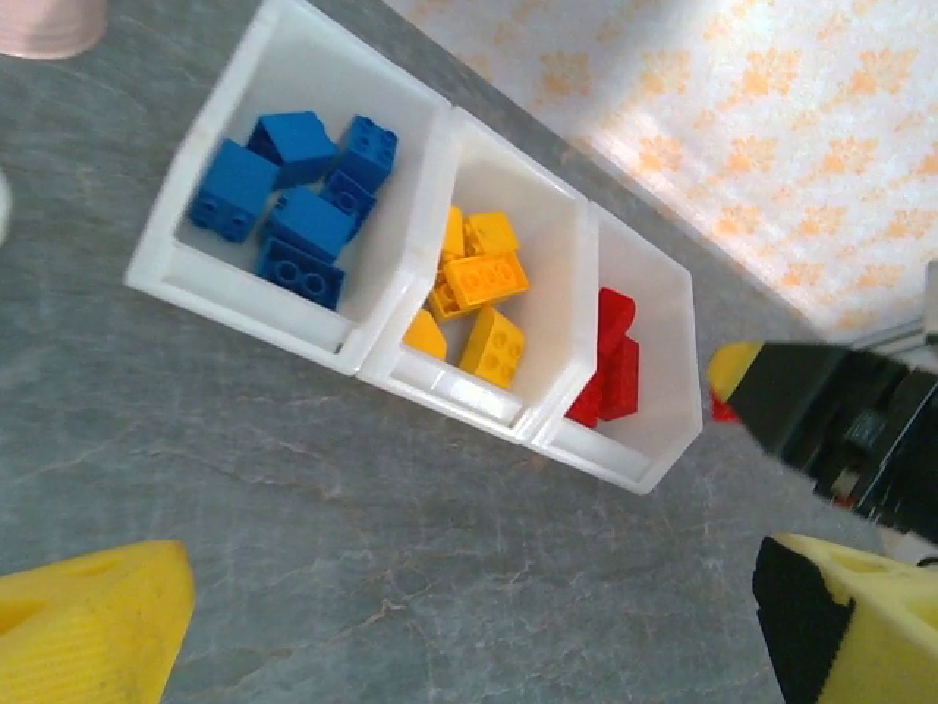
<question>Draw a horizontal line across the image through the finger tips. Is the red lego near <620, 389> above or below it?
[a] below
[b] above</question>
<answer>[b]</answer>
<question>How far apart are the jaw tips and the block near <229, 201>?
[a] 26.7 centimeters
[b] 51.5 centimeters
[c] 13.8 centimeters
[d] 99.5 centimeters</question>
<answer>[a]</answer>
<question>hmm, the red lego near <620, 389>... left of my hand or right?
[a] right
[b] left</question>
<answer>[a]</answer>
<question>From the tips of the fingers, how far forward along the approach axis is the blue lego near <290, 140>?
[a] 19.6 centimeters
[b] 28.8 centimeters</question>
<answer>[b]</answer>
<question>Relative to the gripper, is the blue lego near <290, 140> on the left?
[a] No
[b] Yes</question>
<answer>[b]</answer>
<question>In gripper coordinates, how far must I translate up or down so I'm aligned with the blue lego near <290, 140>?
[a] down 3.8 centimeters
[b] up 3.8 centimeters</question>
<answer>[b]</answer>
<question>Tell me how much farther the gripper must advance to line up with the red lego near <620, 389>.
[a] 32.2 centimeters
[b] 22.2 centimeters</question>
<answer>[a]</answer>
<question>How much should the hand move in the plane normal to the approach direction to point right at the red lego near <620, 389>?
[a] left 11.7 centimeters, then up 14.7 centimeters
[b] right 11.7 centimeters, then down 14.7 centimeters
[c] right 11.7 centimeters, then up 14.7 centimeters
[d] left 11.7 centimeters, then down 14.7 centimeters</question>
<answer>[b]</answer>
